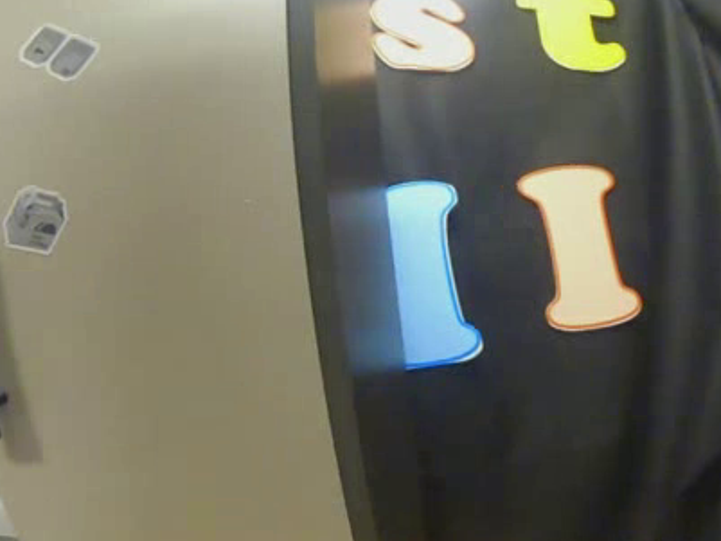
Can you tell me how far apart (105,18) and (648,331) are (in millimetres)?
941

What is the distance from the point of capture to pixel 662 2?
1.056 m

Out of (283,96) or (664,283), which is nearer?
(283,96)

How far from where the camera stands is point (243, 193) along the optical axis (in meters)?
0.326

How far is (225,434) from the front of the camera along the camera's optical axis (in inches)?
12.97

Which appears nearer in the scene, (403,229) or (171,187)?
(171,187)

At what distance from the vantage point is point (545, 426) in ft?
2.850

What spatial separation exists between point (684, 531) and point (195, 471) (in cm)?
95.5

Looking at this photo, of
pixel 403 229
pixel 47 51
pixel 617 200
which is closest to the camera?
pixel 47 51

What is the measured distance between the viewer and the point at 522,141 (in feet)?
3.131

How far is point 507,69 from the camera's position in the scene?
0.983 m

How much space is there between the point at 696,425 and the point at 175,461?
0.901 meters

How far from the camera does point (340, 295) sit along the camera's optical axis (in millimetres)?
331

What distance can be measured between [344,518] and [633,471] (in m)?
0.766

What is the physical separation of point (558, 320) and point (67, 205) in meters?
0.782

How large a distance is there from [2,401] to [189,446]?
0.141m

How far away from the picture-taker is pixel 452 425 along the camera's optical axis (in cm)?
86.0

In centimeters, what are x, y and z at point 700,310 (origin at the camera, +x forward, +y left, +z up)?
(89.7, -60.6, -5.7)

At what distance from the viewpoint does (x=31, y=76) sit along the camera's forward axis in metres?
0.317

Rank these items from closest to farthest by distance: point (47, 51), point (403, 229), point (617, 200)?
point (47, 51), point (403, 229), point (617, 200)

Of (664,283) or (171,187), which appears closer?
(171,187)

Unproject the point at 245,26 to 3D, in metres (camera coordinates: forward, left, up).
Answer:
(0.324, 0.076, 0.175)

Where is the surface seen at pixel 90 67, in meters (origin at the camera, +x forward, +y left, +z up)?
(0.319, 0.175, 0.155)
